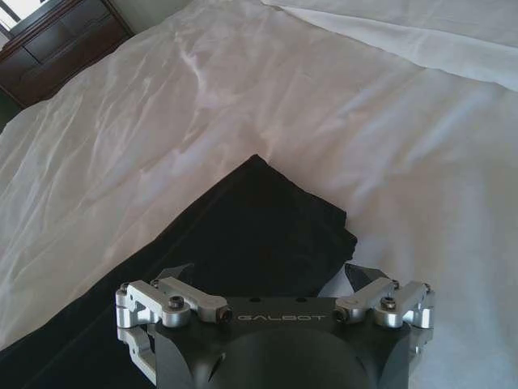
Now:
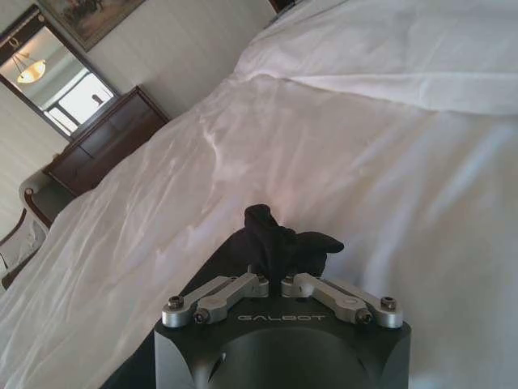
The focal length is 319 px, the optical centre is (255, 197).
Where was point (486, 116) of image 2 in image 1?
[468, 79]
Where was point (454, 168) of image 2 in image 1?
[433, 123]
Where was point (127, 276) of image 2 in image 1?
[109, 193]
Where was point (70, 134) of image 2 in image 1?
[9, 29]
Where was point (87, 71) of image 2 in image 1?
out of view
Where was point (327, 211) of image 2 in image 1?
[316, 148]
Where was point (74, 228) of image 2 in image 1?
[31, 140]
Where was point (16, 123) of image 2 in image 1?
out of view
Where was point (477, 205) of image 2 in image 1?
[446, 156]
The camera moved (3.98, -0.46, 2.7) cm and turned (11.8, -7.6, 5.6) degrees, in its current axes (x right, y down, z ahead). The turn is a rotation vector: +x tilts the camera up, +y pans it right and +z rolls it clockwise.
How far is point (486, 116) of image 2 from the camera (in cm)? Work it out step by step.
Same point in image 1: (468, 79)
Lens distortion: small
Without the rotation = (468, 79) rotated by (-11.8, 7.6, -5.6) degrees = (509, 119)
Parallax in x = 509 - 486 = 23 px
Pixels from centre = 509 - 255 = 254 px
Depth = (focal length * move right - pixels from centre * move ahead) / parallax = (319 * 3.98 - 254 * 2.7) / 23 = (1269.62 - 685.8) / 23 = 583.82 / 23 = 25.4 cm
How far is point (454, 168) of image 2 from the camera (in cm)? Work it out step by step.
Same point in image 1: (433, 123)
Lens distortion: small
Without the rotation = (433, 123) rotated by (-11.8, 7.6, -5.6) degrees = (480, 167)
Parallax in x = 480 - 454 = 26 px
Pixels from centre = 480 - 255 = 225 px
Depth = (focal length * move right - pixels from centre * move ahead) / parallax = (319 * 3.98 - 225 * 2.7) / 26 = (1269.62 - 607.5) / 26 = 662.12 / 26 = 25.5 cm
